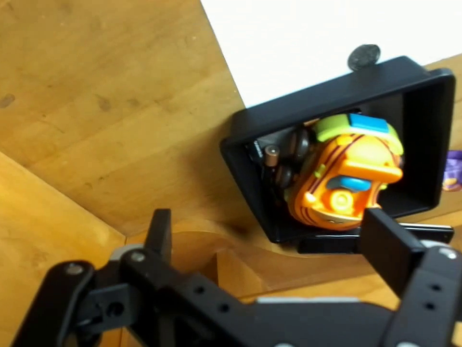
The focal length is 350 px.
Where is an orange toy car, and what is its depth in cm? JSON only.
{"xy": [352, 165], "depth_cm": 27.1}
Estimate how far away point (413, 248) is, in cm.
12.4
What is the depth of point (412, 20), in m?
0.257
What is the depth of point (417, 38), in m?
0.267
